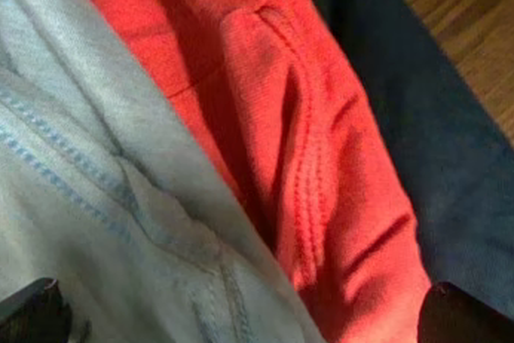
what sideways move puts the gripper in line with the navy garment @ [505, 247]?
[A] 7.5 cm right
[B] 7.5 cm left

[A] 7.5 cm right

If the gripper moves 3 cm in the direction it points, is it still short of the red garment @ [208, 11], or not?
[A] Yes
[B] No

[A] Yes

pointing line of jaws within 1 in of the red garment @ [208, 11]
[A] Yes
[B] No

[B] No

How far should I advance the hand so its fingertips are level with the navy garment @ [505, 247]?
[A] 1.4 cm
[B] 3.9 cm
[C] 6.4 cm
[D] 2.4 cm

[B] 3.9 cm

